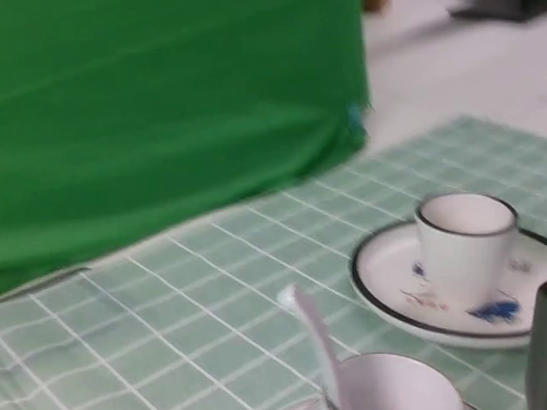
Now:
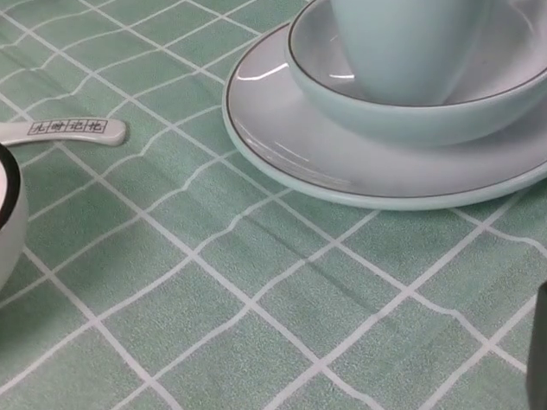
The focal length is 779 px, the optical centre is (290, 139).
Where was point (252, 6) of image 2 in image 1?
[247, 375]
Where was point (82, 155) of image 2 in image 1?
out of view
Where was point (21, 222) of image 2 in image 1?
out of view
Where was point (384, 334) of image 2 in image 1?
out of view
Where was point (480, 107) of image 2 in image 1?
out of view
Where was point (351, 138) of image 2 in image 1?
out of view
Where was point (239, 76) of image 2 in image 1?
out of view
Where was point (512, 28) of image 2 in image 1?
out of view
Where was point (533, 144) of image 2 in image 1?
out of view
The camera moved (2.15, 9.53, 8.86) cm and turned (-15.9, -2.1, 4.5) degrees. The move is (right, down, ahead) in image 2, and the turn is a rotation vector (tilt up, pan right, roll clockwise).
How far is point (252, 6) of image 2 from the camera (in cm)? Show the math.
Match in image 1: (247, 375)
Lens distortion: small
Without the rotation = (247, 375) rotated by (15.9, 2.1, -4.5) degrees = (287, 153)
Shift in y = 153 - 6 = 147 px
Pixels from centre = 153 - 139 = 14 px
Depth = (focal length × move down - pixels from centre × move ahead) / shift = (779 × 9.53 - 14 × 8.86) / 147 = (7423.87 - 124.04) / 147 = 7299.83 / 147 = 49.7 cm
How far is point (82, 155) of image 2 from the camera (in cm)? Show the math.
Match in image 1: out of view, so can't triangulate
Depth by eye ≈ 39.4 cm
